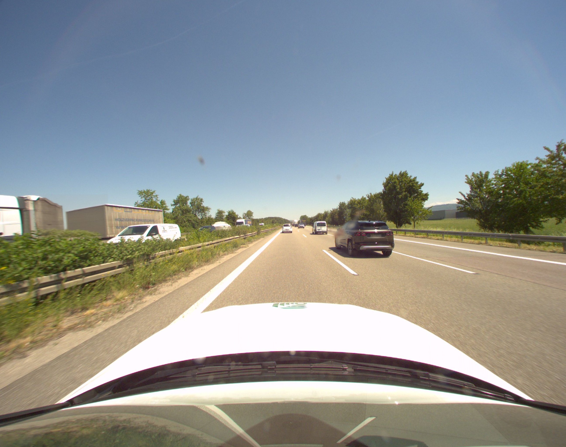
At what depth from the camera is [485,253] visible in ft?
32.8

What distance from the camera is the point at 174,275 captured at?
627cm

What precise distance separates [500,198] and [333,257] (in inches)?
766

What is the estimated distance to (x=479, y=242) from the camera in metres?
14.6

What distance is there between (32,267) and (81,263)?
2.53 feet

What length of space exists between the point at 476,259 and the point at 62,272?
12399mm

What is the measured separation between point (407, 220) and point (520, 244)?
20.7 m

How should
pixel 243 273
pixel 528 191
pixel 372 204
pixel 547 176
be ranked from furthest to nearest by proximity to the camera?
pixel 372 204 > pixel 528 191 > pixel 547 176 > pixel 243 273

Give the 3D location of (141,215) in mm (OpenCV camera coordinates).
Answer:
(-15794, -711, 22999)

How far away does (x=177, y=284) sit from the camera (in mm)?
5524

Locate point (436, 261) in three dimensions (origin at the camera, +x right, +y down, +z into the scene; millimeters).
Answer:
(5748, 1489, 8117)

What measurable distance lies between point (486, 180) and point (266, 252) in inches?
882

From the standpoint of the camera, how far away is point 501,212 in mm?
18307

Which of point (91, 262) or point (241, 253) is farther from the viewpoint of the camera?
point (241, 253)

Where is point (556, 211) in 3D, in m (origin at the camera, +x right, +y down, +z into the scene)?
(17.70, -0.70, 13.92)

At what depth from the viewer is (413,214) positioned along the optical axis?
32.4 m

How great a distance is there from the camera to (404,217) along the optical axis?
3422cm

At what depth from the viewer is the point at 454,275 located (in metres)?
5.86

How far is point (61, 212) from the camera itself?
1483 cm

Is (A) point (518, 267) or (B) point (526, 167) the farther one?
(B) point (526, 167)

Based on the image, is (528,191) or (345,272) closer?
(345,272)

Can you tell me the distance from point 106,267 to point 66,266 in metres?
0.79

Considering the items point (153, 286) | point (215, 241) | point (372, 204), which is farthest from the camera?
point (372, 204)
